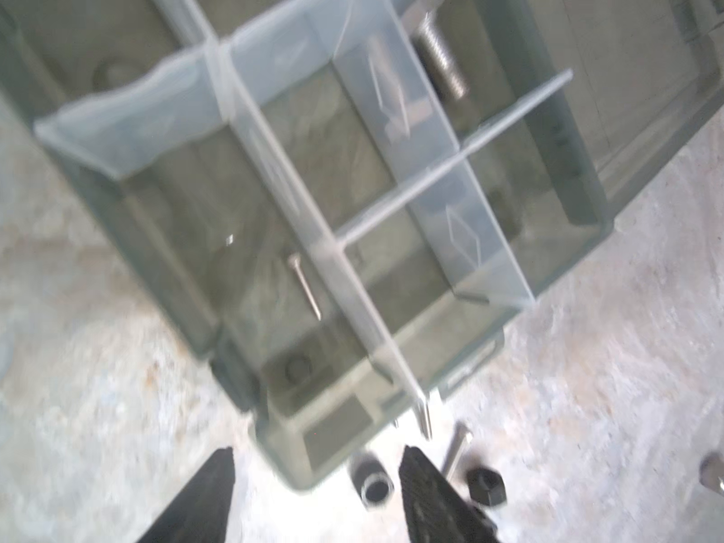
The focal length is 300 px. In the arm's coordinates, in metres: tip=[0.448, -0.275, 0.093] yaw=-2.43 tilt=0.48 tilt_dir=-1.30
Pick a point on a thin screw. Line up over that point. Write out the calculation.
Thin screw: pixel (304, 284)
Going straight down, the gripper lands at: (287, 383)
Error right in the picture ≈ 0.009 m
Error up in the picture ≈ 0.050 m
Picture right, in the arm's axes = (cos(yaw), sin(yaw)) = (cos(-2.43), sin(-2.43)) = (-0.757, -0.653)
Picture up, in the arm's axes = (-sin(yaw), cos(yaw)) = (0.653, -0.757)
Move = error right * picture right + error up * picture up = 0.009 * (-0.757, -0.653) + 0.050 * (0.653, -0.757) = (0.026, -0.044) m
Target = tip + move = (0.448, -0.275) + (0.026, -0.044) = (0.474, -0.319) m
Distance to move = sqrt(0.026^2 + (-0.044)^2) = 0.051 m
Lined up already (within 0.02 m)? 0.051 >= 0.02, so no
